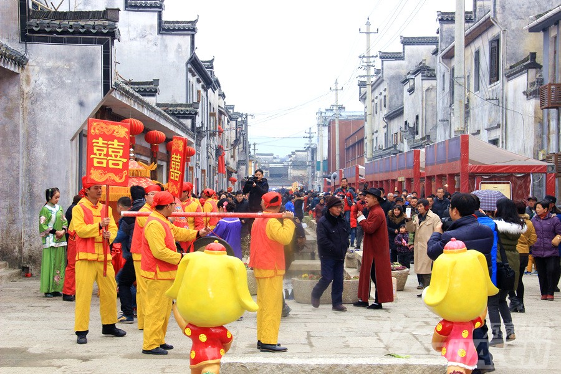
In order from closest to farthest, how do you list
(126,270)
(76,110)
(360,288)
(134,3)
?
(126,270) → (360,288) → (76,110) → (134,3)

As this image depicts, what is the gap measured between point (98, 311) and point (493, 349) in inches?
225

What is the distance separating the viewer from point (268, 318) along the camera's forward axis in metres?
7.15

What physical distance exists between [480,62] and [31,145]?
19.1 metres

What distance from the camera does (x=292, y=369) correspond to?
604cm

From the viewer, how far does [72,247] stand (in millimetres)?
10977

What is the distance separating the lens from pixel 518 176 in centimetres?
1694

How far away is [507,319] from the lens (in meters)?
7.38

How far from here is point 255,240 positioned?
752cm

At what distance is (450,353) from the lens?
5383 mm

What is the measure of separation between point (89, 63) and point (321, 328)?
25.7ft

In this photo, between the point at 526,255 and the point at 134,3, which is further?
the point at 134,3

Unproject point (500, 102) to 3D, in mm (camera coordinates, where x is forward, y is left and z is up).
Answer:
(23688, -8004, 3068)

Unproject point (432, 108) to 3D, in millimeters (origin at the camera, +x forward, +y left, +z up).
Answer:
(35125, -8209, 4213)

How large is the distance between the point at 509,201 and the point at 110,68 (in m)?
8.67

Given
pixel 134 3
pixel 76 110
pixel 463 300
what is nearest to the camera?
pixel 463 300

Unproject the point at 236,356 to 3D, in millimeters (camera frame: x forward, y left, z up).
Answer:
(6496, 438, -1686)

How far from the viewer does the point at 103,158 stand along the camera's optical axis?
806cm

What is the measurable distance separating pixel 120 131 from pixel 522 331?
19.3 ft

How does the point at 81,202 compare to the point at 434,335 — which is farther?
the point at 81,202

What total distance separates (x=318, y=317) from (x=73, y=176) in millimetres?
6663

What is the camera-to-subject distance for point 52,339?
7871 mm
